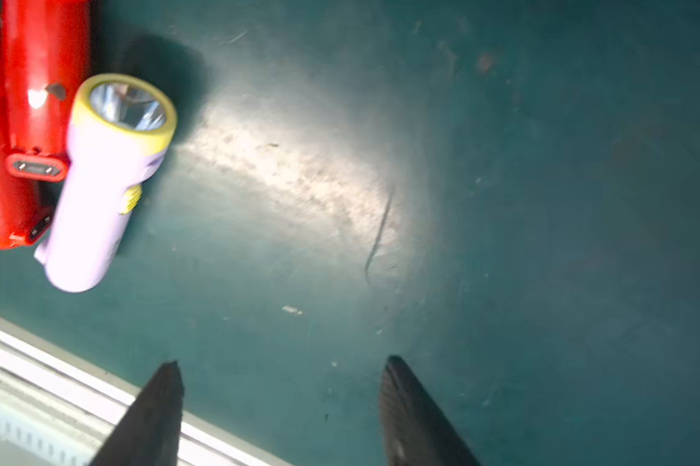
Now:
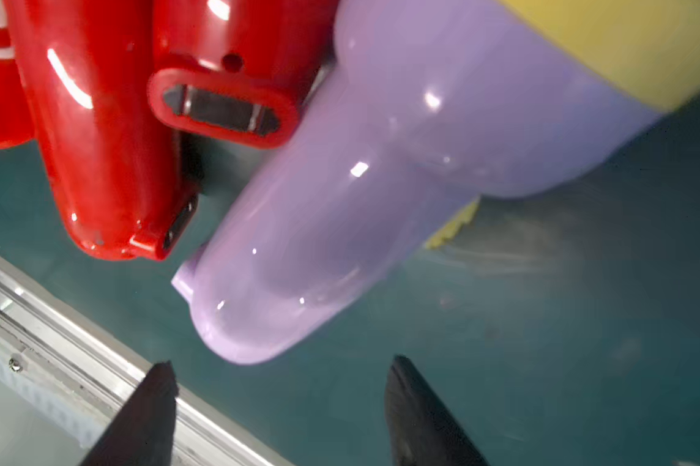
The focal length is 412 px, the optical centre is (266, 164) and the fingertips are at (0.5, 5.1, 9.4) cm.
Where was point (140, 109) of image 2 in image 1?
[10, 170]
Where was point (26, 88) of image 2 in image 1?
out of view
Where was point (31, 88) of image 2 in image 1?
out of view
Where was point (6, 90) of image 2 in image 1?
out of view
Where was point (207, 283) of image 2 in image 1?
[52, 253]
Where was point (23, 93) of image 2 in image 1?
out of view
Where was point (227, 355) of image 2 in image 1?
[69, 288]
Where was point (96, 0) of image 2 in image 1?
out of view
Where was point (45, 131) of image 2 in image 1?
out of view
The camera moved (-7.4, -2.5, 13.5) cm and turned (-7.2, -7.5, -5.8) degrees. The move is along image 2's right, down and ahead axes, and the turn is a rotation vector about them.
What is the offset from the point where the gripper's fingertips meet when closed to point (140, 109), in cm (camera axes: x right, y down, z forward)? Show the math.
Same point in image 1: (10, 170)
Lens distortion: small
Corrected for the turn = (10, 170) rotated by (7.2, 7.5, 5.8) degrees = (81, 98)
Shift in x = 81 − 140 = -59 px
Pixels from centre = 81 − 266 = -185 px
Depth = (focal length × move right − pixels from centre × move ahead) / shift = (412 × (-7.4) − (-185) × 13.5) / (-59) = (-3048.8 − (-2497.5)) / (-59) = -551.3 / (-59) = 9.3 cm
Right of the camera = (x − centre x) × depth / focal length = (140 − 266) × 9.3 / 412 = -2.8 cm
Down from the camera = (y − centre y) × depth / focal length = (109 − 164) × 9.3 / 412 = -1.2 cm
Offset = (right, down, depth) − fingertips = (-2.8, -1.2, 9.3) − (0.5, 5.1, 9.4) = (-3.3, -6.3, -0.1) cm
Would the fingertips close on that exact spot? no
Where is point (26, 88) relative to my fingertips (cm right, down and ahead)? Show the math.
Same point in image 1: out of view, so can't triangulate
Depth by eye ≈ 9.5 cm
Right of the camera ≈ -5.5 cm
Down from the camera ≈ -1.6 cm
Offset = (right, down, depth) − fingertips = (-5.5, -1.6, 9.5) − (0.5, 5.1, 9.4) = (-6.0, -6.7, 0.1) cm
Would the fingertips close on that exact spot? no
